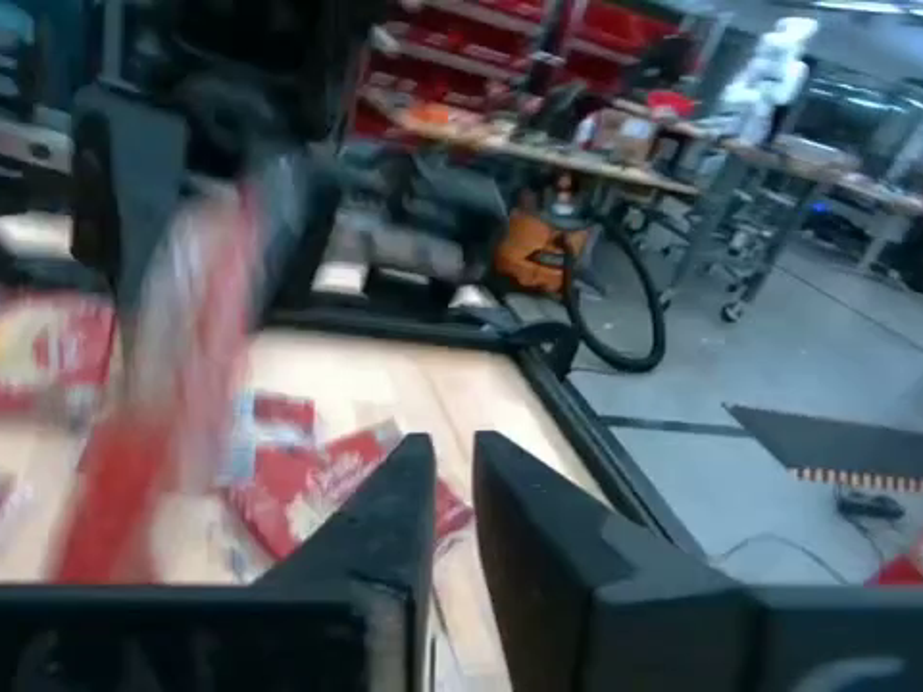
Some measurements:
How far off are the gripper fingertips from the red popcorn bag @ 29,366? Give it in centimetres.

43.8 centimetres

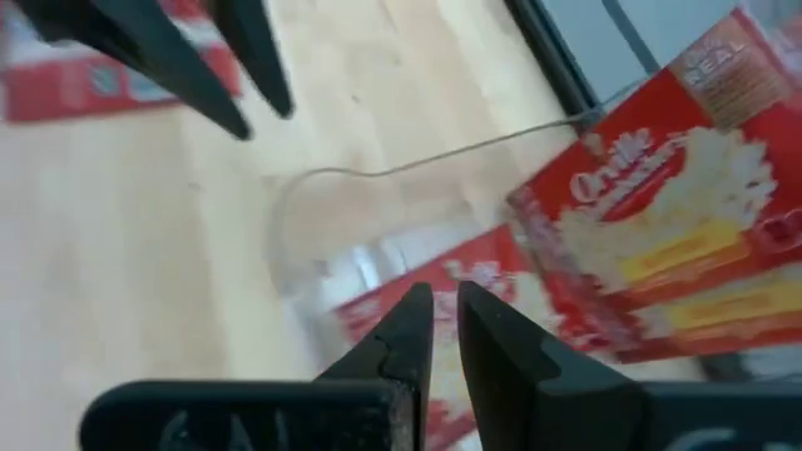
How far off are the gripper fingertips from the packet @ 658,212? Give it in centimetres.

15.6 centimetres

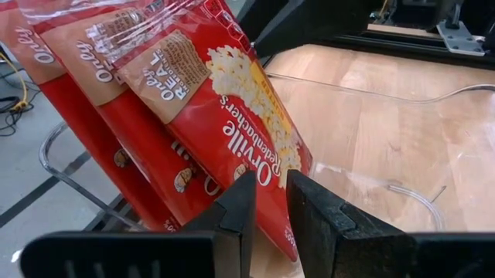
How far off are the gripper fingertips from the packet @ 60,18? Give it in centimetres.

11.0 centimetres

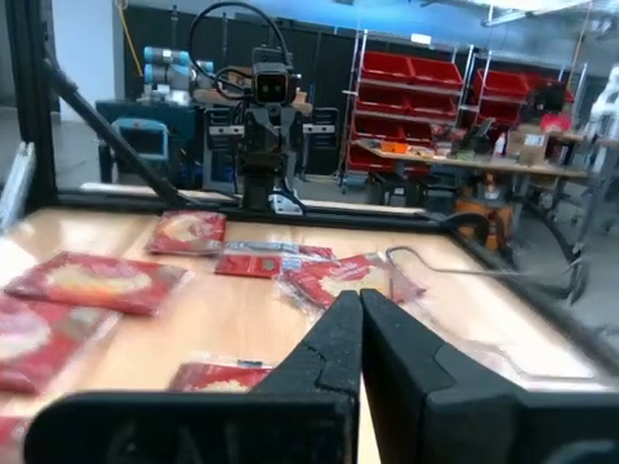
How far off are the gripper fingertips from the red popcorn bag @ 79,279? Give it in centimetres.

43.5 centimetres

